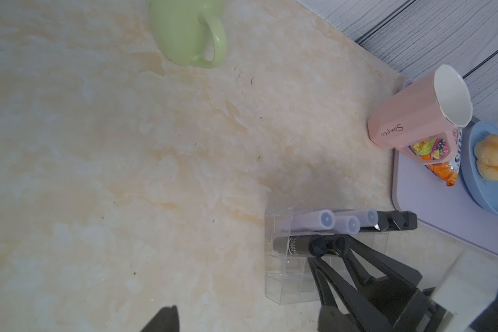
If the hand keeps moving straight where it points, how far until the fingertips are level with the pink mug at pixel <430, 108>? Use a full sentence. The forward distance from the fingertips along the tool axis to the pink mug at pixel <430, 108> is 0.231 m.
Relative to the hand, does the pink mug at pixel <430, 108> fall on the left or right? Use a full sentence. With the gripper as reference, the pink mug at pixel <430, 108> sits to the right.
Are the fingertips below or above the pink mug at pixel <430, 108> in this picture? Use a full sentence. In the picture, the fingertips are below the pink mug at pixel <430, 108>.
